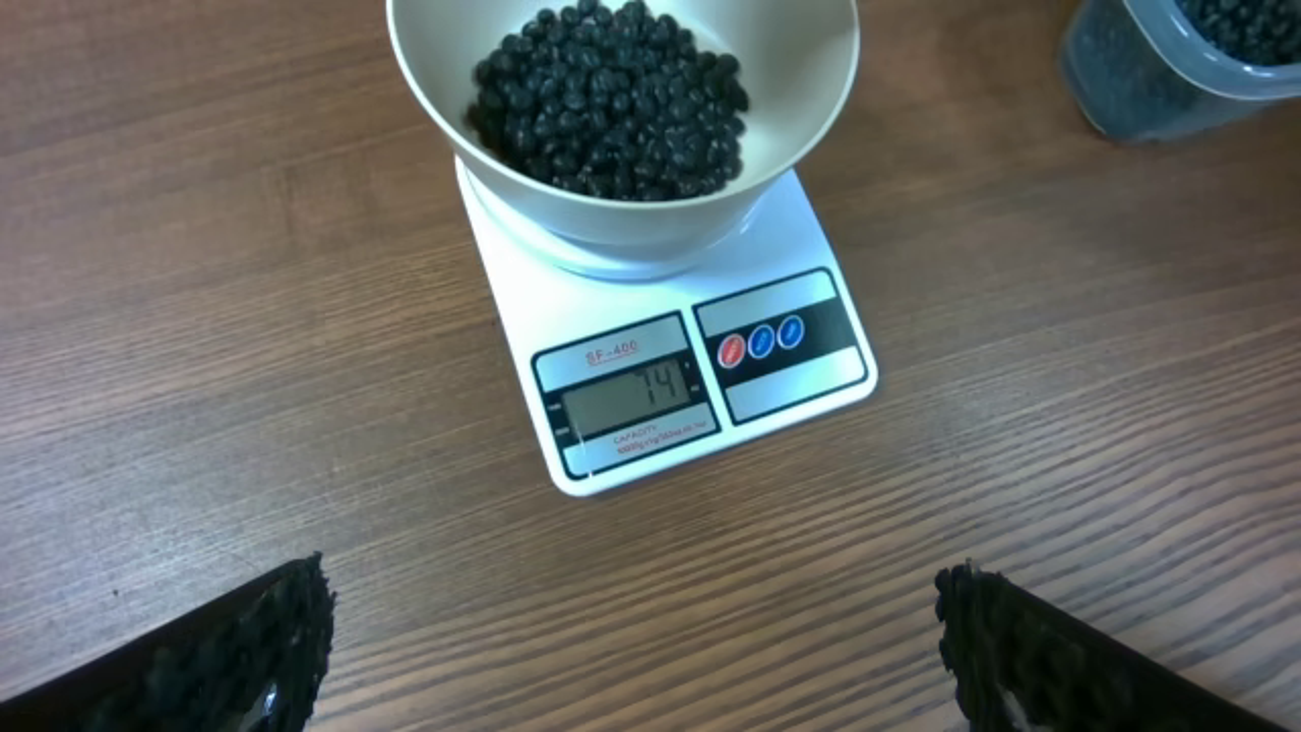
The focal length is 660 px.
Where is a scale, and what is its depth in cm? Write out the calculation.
Pixel: (688, 348)
Endpoints: (507, 332), (820, 228)
Span in pixels = sqrt((820 - 507)^2 + (332 - 228)^2) = 330 px
Real span: about 15.0 cm
Distance = focal length * real span / span in pixels = 660 * 15.0 / 330 = 30.0 cm
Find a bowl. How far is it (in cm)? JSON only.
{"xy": [793, 41], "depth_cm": 27.8}
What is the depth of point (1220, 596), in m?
0.301
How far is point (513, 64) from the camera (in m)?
0.274
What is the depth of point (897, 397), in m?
0.312
